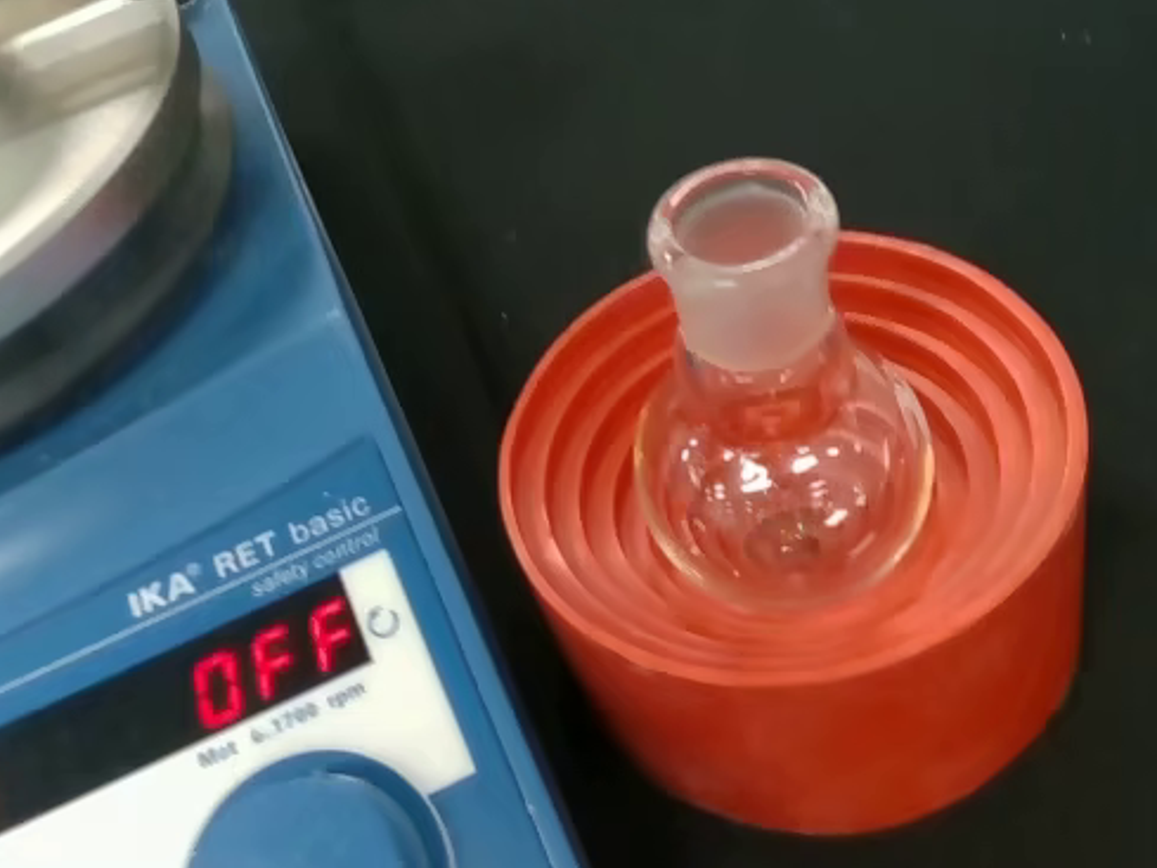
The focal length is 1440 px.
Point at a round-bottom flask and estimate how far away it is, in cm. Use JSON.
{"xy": [774, 424], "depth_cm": 22.2}
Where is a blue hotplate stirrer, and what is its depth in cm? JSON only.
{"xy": [88, 580], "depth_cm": 24.1}
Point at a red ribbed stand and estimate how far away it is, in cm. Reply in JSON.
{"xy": [798, 677], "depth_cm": 20.5}
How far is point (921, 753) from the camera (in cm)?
22.3
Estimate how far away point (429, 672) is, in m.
0.23
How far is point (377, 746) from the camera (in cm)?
22.2
